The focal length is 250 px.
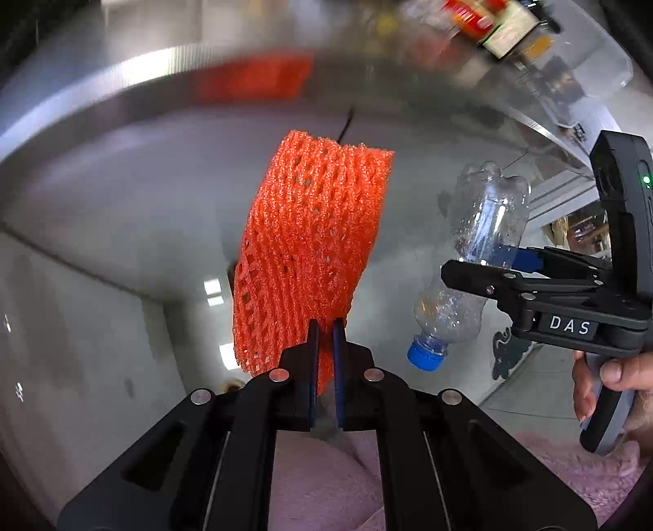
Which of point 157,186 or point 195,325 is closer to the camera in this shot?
point 157,186

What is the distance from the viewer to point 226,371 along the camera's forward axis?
2.358 ft

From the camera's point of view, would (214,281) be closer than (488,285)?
No

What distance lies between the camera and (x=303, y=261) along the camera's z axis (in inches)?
4.57

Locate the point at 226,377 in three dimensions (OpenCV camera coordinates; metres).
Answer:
(-0.328, 0.373, 0.714)

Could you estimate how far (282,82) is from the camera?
0.103 m

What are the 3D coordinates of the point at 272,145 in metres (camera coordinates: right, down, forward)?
(-0.039, -0.085, 0.164)

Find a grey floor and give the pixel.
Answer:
[82,306]

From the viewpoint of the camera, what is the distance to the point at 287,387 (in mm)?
71

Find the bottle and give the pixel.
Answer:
[486,223]

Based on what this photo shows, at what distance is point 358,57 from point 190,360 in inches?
33.73

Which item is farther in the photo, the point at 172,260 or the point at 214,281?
the point at 214,281

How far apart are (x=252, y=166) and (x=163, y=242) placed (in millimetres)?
183

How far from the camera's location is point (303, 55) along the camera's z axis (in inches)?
3.48

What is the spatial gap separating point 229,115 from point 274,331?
120 millimetres

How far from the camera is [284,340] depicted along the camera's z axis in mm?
126

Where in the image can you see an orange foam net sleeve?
(309, 244)

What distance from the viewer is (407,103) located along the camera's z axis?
147 millimetres

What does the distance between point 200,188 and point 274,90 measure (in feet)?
0.387

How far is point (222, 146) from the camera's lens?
0.142 meters
